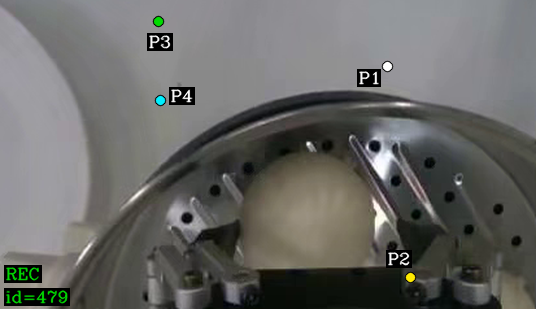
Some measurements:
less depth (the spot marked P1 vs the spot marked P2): the spot marked P2
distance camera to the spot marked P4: 38.9 centimeters
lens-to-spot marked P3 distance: 37.6 centimeters
